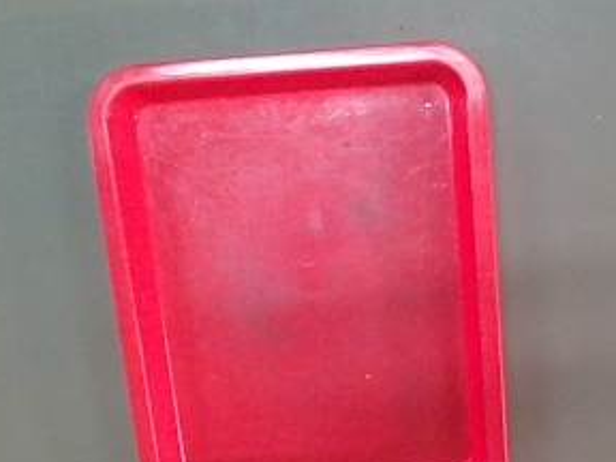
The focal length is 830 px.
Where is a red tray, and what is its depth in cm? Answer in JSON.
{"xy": [296, 202], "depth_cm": 58.2}
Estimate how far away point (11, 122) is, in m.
0.570
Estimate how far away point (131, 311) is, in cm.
57.4
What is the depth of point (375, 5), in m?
0.556
